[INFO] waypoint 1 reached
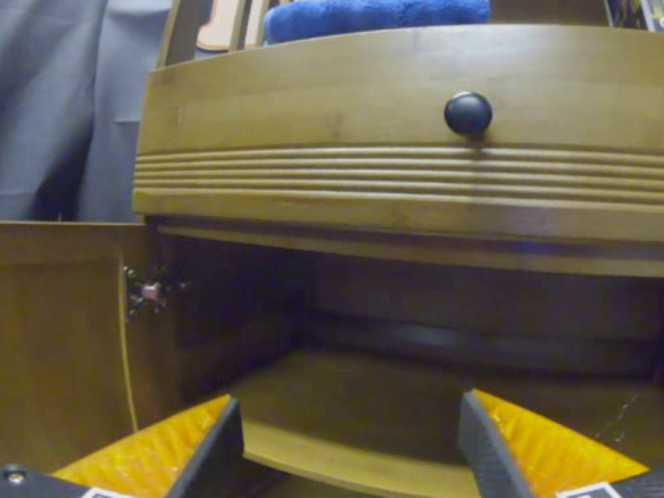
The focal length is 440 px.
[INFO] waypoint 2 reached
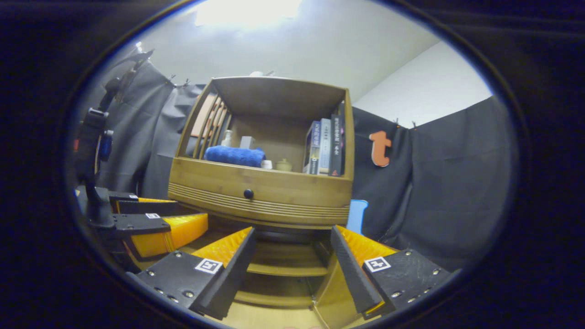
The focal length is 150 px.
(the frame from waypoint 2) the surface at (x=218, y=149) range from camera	15.3 in
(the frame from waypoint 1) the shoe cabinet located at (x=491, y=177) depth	8.3 in
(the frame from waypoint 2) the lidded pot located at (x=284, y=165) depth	24.8 in
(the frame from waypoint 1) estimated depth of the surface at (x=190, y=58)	13.8 in
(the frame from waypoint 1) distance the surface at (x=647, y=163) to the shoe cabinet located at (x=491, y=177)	3.5 in
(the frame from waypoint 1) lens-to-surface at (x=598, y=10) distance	18.0 in
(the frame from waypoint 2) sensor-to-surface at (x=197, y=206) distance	12.8 in
